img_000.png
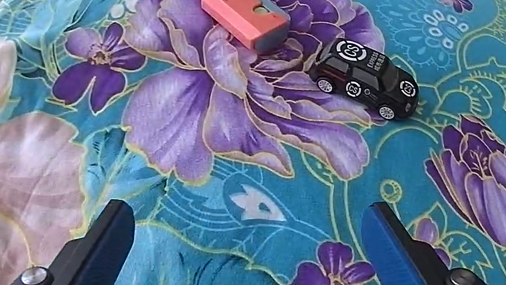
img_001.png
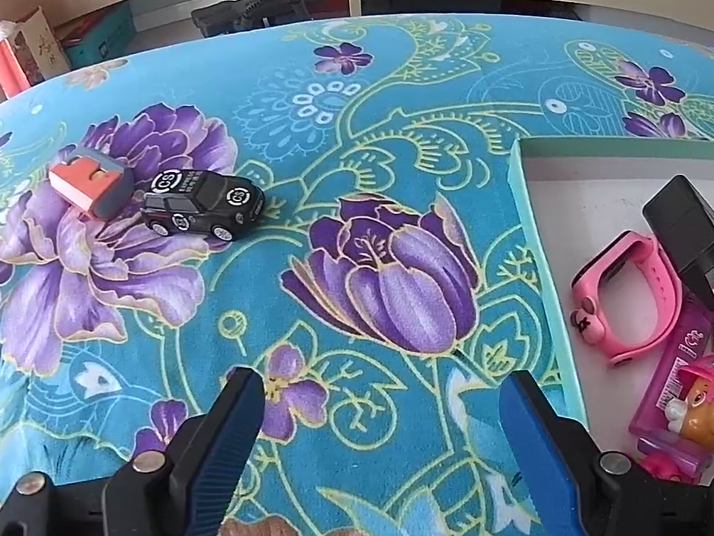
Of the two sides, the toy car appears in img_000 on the right.
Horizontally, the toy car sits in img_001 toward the left.
